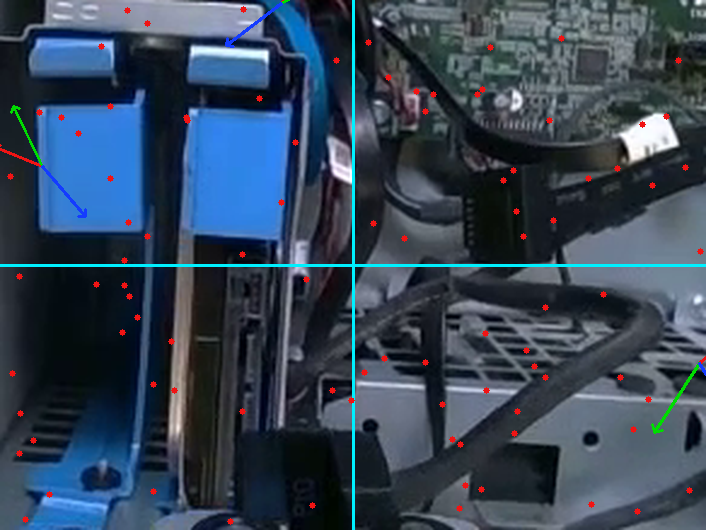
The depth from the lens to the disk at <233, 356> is 207 mm.
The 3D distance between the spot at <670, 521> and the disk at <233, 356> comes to 141 mm.
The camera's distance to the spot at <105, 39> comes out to 185 mm.
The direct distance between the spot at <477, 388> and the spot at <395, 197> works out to 86 mm.
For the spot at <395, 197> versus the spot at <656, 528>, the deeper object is the spot at <395, 197>.
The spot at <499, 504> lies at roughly 277 mm from the camera.
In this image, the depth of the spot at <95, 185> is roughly 190 mm.
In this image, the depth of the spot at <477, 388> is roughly 271 mm.
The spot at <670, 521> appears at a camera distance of 278 mm.
